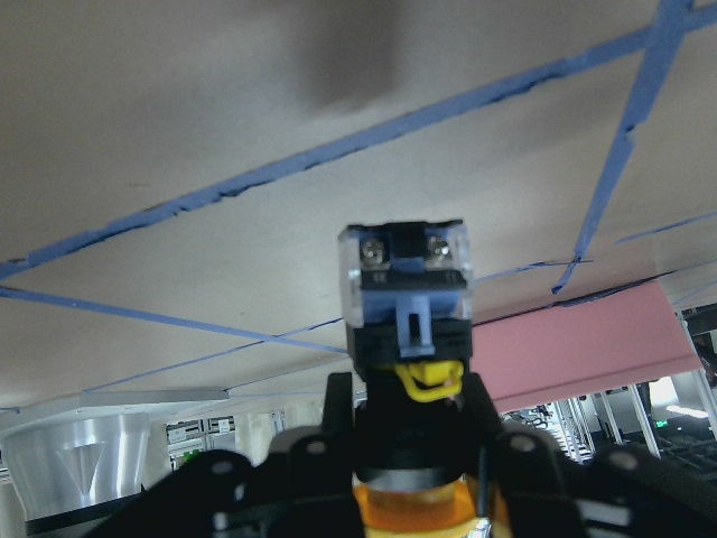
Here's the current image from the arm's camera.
Judging by depth only, is the spot at pixel (695, 354) nearer to the viewer than the spot at pixel (443, 335)? no
Judging by depth only, is the spot at pixel (99, 243) nearer to the viewer than the spot at pixel (550, 298)? yes
Judging by depth only, is the spot at pixel (648, 123) nearer to the viewer than the spot at pixel (300, 155)? no
